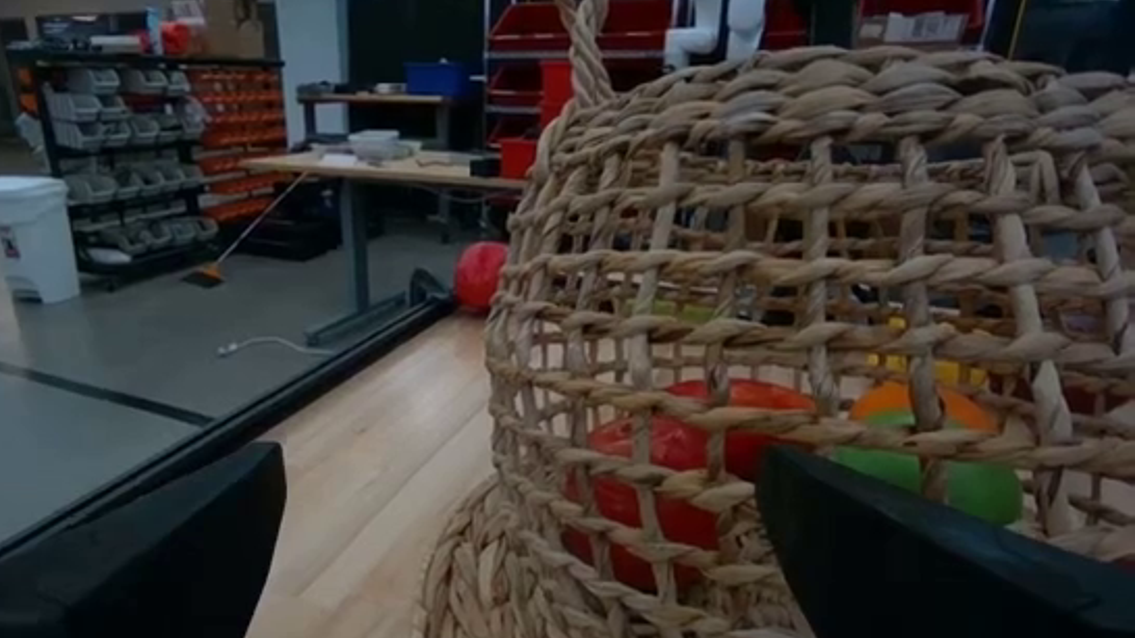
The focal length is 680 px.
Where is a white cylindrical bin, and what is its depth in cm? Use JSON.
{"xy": [19, 200], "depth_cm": 283.2}
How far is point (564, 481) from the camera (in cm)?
19.6
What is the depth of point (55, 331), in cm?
274.3
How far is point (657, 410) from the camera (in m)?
0.166
